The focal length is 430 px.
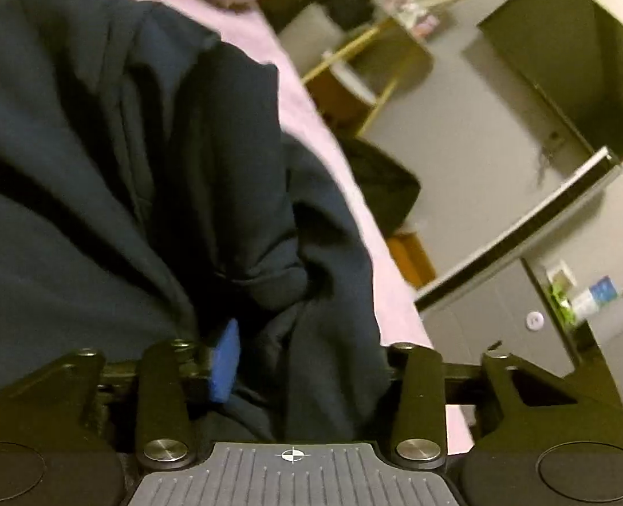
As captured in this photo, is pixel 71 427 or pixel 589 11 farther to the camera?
pixel 589 11

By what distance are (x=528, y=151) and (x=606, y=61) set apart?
55.3 centimetres

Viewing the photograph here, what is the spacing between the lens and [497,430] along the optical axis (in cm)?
6.6

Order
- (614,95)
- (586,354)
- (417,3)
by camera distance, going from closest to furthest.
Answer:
(586,354) → (614,95) → (417,3)

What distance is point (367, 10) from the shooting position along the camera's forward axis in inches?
86.80

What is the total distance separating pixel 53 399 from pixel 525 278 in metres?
1.38

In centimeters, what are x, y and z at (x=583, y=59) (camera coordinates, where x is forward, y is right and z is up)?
(140.4, 115.8, 78.5)

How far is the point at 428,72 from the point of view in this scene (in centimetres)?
203.5

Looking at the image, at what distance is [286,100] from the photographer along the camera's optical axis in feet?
2.07

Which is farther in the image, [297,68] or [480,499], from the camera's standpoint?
[297,68]

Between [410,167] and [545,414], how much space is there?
6.856 feet

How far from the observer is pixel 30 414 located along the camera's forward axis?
0.06m

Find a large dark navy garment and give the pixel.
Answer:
(60, 189)

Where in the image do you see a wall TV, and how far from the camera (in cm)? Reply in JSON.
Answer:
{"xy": [587, 67], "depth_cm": 139.1}

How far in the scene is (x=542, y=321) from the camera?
3.864ft

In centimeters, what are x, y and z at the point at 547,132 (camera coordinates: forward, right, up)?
(160.0, 102.4, 50.1)

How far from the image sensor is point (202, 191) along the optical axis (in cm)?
15.4

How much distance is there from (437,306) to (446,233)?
48.4cm

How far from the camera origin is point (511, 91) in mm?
1725
